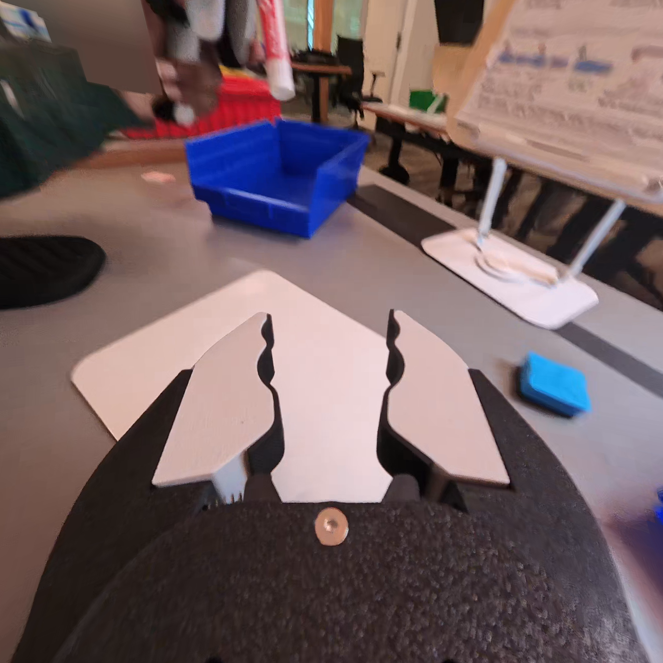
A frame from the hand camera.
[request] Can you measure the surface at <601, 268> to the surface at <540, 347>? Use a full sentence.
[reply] Measured point to point, the surface at <601, 268> and the surface at <540, 347> are 191 cm apart.
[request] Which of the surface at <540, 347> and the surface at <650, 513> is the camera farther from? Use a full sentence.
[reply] Of the two, the surface at <540, 347> and the surface at <650, 513>, the farther is the surface at <540, 347>.
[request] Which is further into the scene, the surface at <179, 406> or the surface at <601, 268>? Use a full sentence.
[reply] When the surface at <179, 406> and the surface at <601, 268> are compared by camera distance, the farther is the surface at <601, 268>.
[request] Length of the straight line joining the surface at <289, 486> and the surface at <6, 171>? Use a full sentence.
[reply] The direct distance between the surface at <289, 486> and the surface at <6, 171> works out to 41 cm.
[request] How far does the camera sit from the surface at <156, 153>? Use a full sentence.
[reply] The surface at <156, 153> lies at roughly 62 cm from the camera.
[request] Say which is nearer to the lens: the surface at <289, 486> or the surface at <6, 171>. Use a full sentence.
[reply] Between the surface at <289, 486> and the surface at <6, 171>, the one closer to the camera is the surface at <289, 486>.
